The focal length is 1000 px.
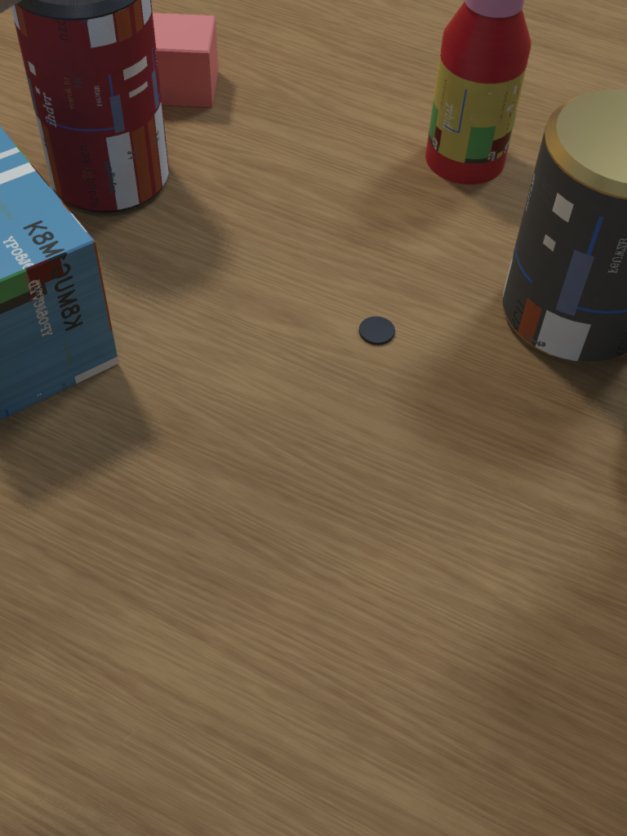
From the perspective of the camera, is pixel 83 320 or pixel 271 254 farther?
pixel 271 254

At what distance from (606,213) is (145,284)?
0.232m

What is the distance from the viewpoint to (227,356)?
1.607ft

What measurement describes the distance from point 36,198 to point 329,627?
222 millimetres

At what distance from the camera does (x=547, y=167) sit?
430 mm

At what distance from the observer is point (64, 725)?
377 millimetres

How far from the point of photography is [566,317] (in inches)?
18.45

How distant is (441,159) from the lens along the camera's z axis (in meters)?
0.568

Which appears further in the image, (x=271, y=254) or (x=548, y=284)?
(x=271, y=254)

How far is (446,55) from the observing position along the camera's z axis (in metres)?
0.523

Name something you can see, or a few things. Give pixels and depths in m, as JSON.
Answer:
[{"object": "coin", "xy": [376, 331], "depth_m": 0.500}]

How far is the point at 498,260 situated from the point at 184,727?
0.296 meters

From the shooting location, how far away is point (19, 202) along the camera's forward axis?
43.4 cm

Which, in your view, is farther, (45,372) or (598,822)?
(45,372)

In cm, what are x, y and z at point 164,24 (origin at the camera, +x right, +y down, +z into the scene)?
(-8.8, -23.4, 59.4)

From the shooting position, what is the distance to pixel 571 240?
1.430 ft

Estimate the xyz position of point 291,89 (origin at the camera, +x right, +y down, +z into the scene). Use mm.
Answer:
(-14, -205, 624)

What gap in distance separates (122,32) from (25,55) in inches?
2.06
